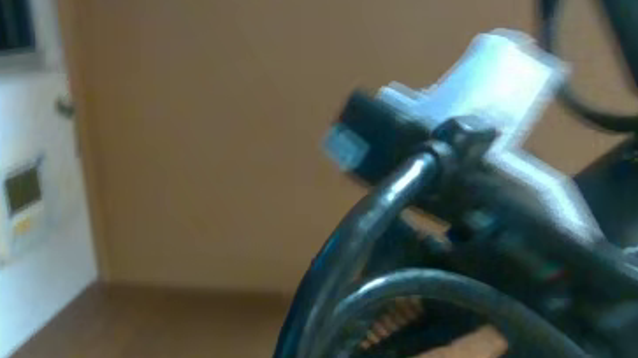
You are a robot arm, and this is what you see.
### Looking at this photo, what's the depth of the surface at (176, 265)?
About 97.4 centimeters.

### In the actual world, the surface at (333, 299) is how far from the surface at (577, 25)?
About 78.4 centimeters.

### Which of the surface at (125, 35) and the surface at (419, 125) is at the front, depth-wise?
The surface at (419, 125).

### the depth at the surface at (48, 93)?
About 85.1 centimeters.

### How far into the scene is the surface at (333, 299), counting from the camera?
About 8.3 centimeters.

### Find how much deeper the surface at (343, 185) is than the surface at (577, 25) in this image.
About 11.8 centimeters.

